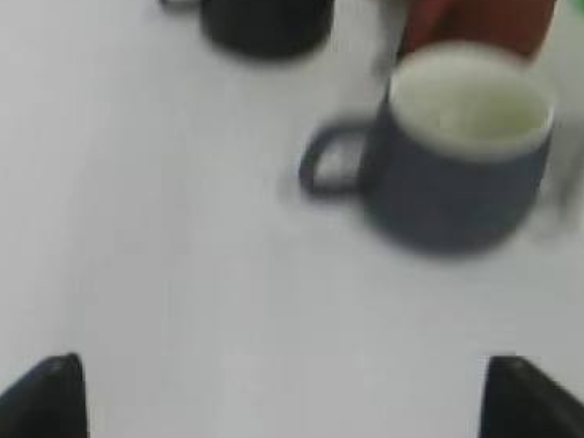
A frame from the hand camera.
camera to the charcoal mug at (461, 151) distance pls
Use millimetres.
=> 345 mm
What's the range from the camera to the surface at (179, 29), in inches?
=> 20.8 in
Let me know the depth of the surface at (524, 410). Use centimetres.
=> 10.1 cm
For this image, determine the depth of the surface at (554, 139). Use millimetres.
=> 475 mm
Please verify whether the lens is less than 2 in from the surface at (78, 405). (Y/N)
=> N
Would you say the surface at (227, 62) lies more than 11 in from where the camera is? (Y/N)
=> Y
